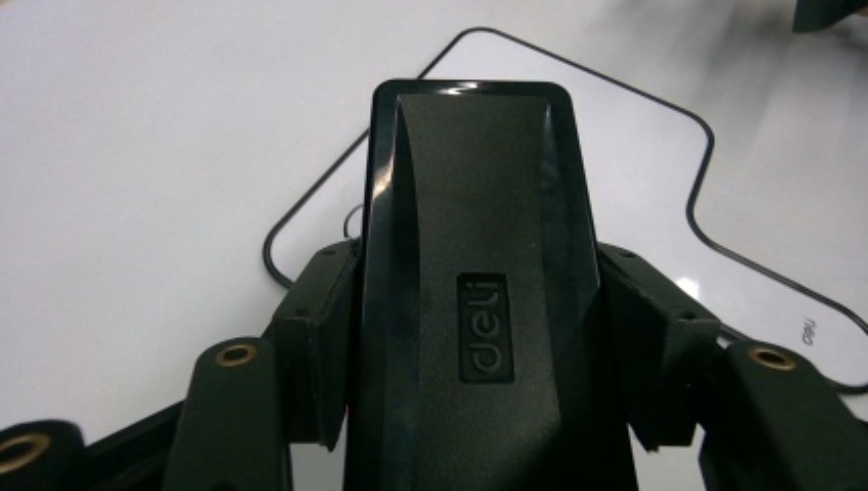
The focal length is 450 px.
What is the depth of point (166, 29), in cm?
27.6
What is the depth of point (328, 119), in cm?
24.4
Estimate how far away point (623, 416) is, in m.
0.073
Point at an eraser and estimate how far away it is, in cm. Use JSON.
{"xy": [482, 287], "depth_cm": 7.9}
